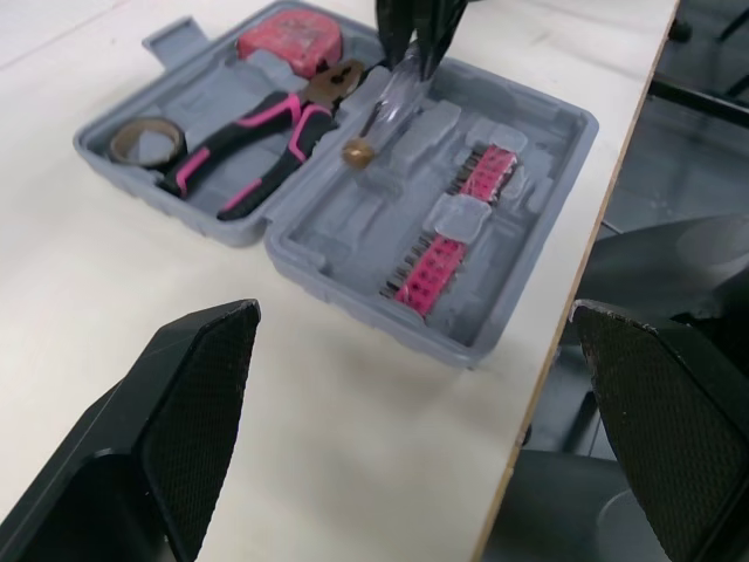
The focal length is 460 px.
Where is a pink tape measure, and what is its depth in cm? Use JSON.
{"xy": [293, 27], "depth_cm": 32.0}
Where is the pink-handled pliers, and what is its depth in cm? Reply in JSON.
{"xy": [252, 135], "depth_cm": 26.8}
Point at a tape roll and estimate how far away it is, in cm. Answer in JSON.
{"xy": [137, 139], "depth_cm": 26.5}
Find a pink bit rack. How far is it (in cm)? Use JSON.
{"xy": [431, 275], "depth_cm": 21.8}
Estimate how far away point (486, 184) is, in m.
0.254
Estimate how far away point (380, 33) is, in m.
0.208
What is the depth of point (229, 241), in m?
0.234
